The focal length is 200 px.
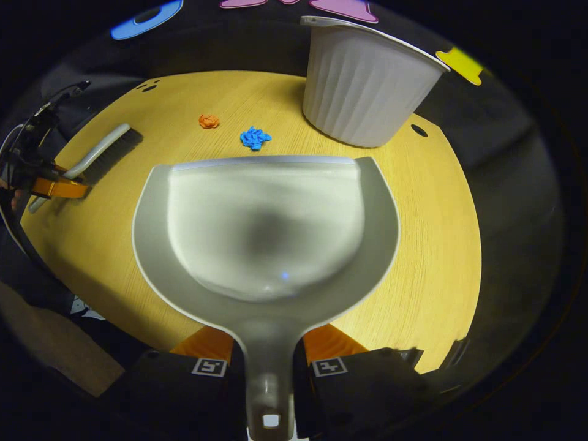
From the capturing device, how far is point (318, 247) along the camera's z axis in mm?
163

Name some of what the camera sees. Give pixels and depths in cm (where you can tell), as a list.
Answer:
- white ribbed garbage bin (365, 92): 19.0 cm
- blue scrap (255, 137): 26.7 cm
- broom (103, 151)
- orange paper scrap (208, 120): 27.6 cm
- grey dustpan (265, 227): 16.5 cm

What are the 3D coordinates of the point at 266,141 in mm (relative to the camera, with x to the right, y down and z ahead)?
(-40, -143, 286)

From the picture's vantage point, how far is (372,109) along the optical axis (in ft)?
0.71

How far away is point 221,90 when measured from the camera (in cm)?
35.7

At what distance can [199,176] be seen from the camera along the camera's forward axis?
0.544 ft

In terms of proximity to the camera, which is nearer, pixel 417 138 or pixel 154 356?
pixel 154 356

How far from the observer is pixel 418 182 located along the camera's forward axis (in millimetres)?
297

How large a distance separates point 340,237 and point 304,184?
0.06 m

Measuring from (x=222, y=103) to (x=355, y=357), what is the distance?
1.565ft

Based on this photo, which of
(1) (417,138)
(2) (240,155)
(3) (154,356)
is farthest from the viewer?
(1) (417,138)

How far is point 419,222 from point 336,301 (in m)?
0.22

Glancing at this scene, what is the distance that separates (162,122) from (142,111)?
13.8 centimetres

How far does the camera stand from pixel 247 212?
167 mm

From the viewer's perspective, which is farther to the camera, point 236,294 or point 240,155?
point 240,155

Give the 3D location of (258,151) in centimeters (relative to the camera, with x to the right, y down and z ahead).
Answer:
(-5.1, -11.8, 27.5)

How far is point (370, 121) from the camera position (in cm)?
24.0

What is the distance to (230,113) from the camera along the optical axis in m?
0.31
